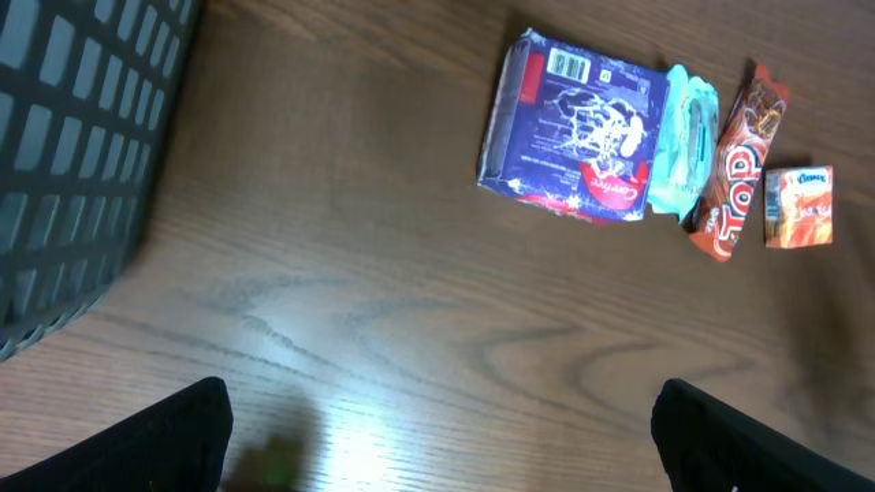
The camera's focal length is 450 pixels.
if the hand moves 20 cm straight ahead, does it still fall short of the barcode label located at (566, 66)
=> yep
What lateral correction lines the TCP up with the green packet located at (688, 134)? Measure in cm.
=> About 20.7 cm to the right.
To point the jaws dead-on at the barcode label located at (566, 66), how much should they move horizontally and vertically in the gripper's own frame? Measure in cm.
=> Move 9.4 cm to the right and 4.8 cm up.
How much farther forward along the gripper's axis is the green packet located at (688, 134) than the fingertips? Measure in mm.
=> Around 303 mm to go.
